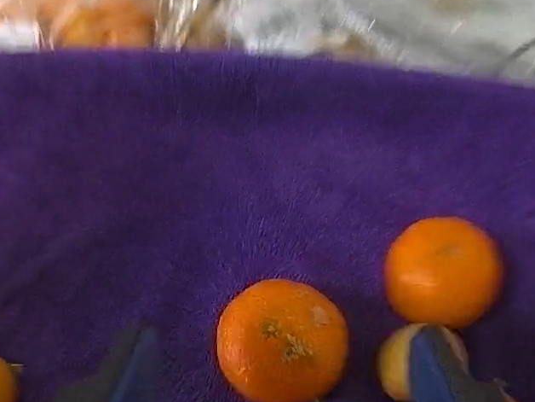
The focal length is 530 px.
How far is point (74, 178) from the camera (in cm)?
24.0
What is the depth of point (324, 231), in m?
0.208
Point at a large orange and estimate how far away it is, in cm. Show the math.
Location: (282, 342)
Edge pixels: (216, 344), (348, 344)
Size in the image = 348 - 216 = 132 px
Actual size: about 4.1 cm
Distance from the camera = focal length * actual size / size in the image = 530 * 4.1 / 132 = 16.5 cm
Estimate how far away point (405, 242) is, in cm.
17.5
